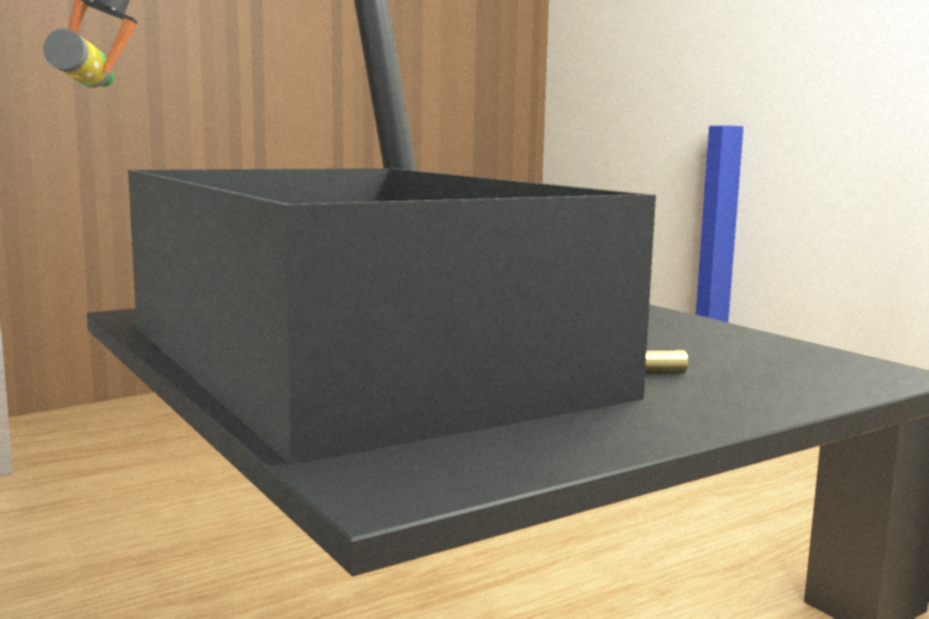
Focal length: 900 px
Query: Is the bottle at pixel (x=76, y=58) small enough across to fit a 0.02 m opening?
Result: no
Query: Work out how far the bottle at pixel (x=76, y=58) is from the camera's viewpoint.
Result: 1.24 m
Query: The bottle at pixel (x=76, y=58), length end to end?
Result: 0.12 m
